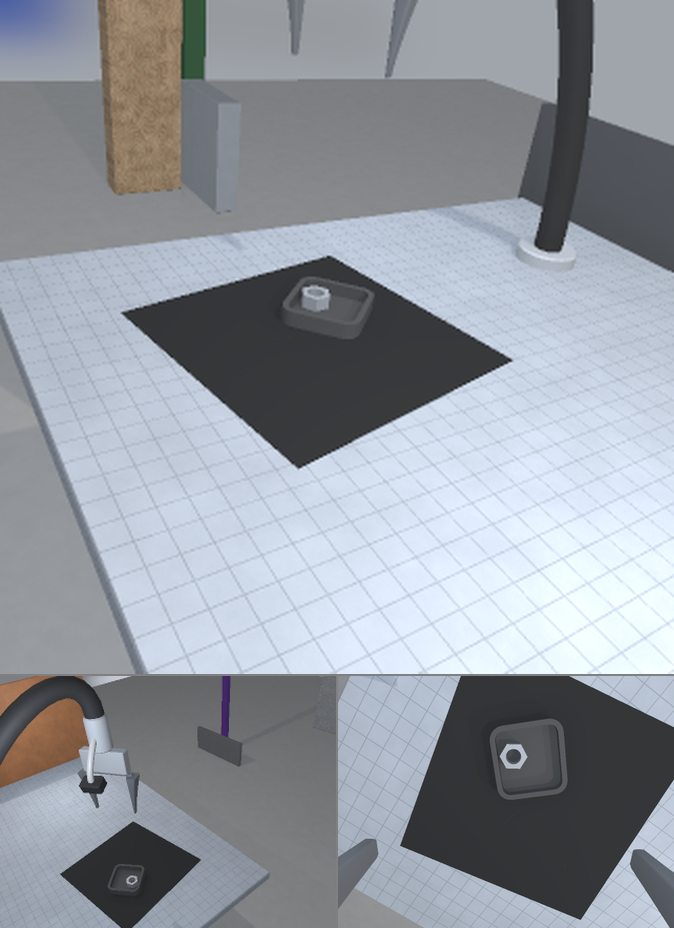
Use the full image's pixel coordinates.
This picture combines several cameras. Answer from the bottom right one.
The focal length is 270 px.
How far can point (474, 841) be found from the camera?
426 mm

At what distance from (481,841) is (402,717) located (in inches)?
8.29

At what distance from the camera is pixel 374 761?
0.395m

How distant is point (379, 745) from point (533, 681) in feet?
0.753

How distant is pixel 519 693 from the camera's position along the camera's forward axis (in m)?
0.360

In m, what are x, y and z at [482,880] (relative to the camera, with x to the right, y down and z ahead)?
(-0.039, 0.129, 0.447)

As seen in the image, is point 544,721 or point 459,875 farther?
point 459,875

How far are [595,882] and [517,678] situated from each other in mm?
327

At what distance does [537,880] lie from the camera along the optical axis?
442 millimetres

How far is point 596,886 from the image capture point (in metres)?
0.441

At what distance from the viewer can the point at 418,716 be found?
37.4 centimetres

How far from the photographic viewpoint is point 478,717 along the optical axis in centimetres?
37.1

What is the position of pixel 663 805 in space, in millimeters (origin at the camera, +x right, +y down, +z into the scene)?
(227, 6, 397)

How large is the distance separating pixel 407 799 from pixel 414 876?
0.439 ft

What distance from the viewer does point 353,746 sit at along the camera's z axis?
390mm
